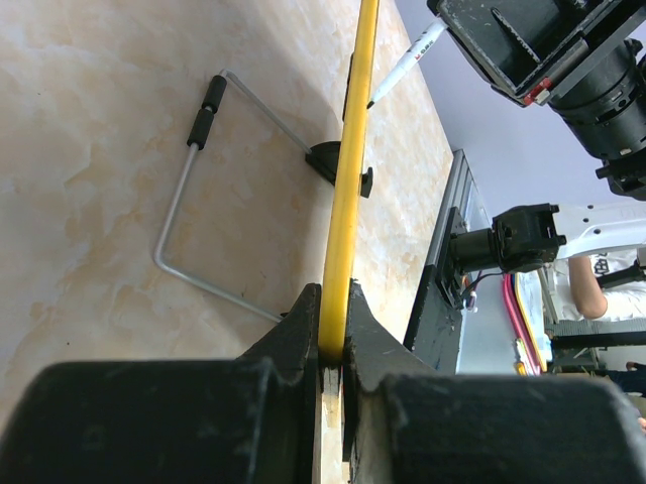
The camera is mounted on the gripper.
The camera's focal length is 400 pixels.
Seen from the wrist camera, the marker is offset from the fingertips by seven centimetres to the right.
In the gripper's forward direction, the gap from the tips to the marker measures nineteen centimetres.
